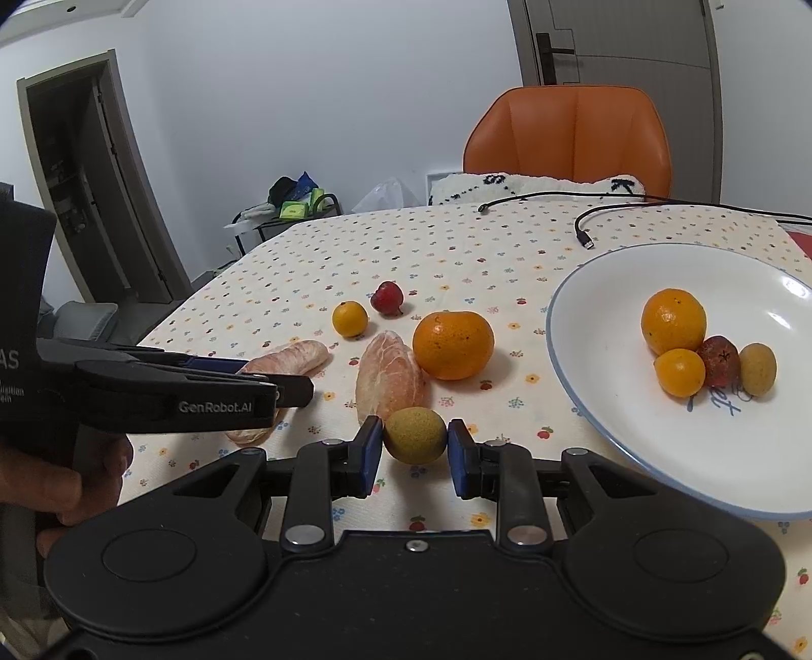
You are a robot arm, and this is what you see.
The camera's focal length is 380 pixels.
Q1. With the camera held level facing south, which way from centre lies the white round plate at <714, 459>, east or west?
A1. west

Q2. Would the small brown-green fruit at <412, 431> take up less of the picture if it were relocated to the small red fruit at <387, 301>'s position?
A2. yes

